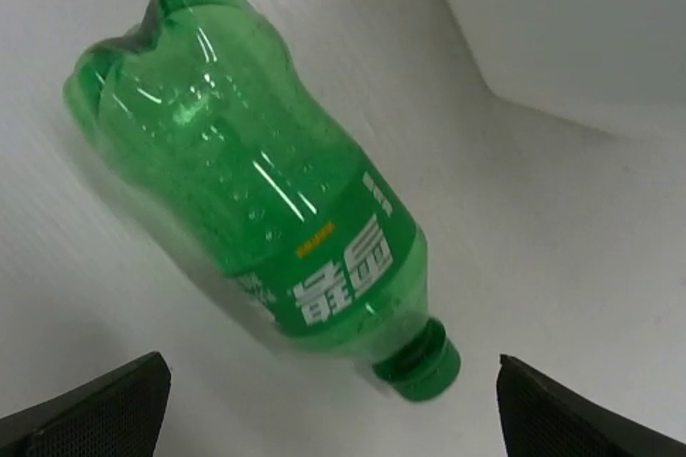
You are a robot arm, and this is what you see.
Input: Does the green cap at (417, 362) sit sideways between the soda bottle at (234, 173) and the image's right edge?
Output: Yes
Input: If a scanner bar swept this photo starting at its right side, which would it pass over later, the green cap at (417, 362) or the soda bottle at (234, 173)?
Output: The soda bottle
